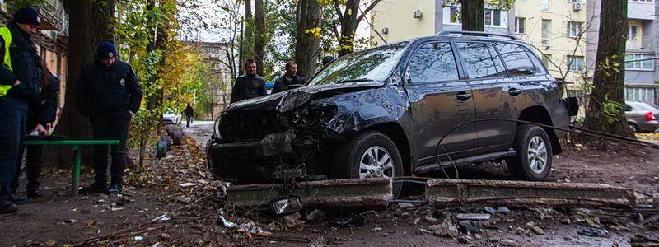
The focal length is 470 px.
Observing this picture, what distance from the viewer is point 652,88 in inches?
1518

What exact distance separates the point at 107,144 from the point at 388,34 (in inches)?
1491

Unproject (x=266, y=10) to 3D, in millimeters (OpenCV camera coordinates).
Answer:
(-4090, -7351, 30578)

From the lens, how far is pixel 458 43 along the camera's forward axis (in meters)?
5.80

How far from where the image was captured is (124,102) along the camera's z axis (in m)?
5.50

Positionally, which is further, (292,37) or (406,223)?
(292,37)

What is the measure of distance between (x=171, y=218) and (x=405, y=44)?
3.11m

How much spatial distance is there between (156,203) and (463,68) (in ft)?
12.6

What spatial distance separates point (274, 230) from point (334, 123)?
3.49ft

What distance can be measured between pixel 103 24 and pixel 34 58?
2.38 meters

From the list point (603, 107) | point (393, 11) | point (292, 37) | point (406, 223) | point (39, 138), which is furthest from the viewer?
point (393, 11)

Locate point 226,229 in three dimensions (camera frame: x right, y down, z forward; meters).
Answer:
(-0.87, 0.89, 3.96)

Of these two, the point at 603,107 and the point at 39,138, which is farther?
the point at 603,107

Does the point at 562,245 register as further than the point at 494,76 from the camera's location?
No

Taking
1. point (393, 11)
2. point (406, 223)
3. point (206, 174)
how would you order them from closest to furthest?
point (406, 223) → point (206, 174) → point (393, 11)

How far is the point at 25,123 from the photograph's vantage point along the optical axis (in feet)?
16.0

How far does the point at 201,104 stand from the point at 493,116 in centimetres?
7144

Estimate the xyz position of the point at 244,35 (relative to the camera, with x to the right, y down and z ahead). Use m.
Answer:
(-4.97, -5.11, 27.47)

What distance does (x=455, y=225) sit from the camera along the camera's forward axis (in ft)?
13.7

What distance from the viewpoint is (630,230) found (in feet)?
13.4

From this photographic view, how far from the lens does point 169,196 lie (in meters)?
5.61

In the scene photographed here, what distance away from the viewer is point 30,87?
4.71 meters

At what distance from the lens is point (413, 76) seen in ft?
16.8
